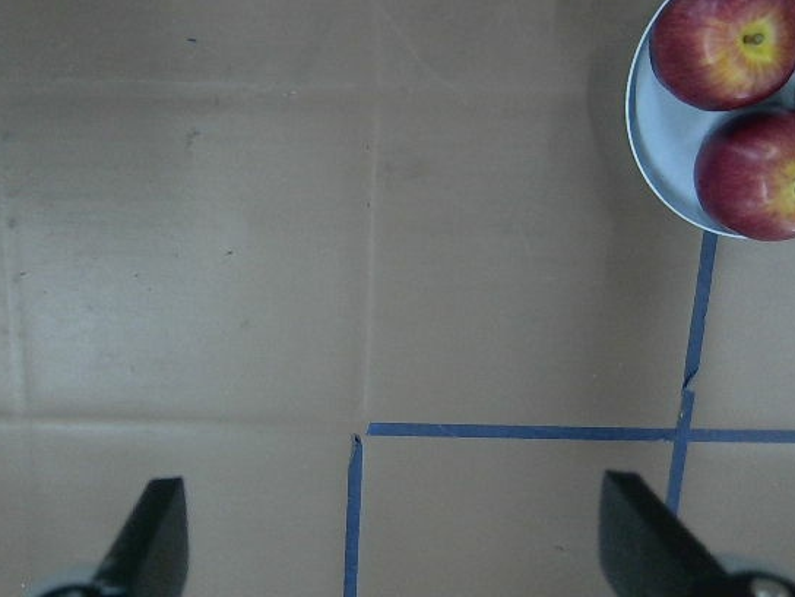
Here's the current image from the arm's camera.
1. Which side of the image centre is crowded by the apple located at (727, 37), right or left?
A: right
B: left
A
2. If the image were flipped top to bottom before planning, on which side, right or left, would the plate located at (668, 129) appear?
A: left
B: right
B
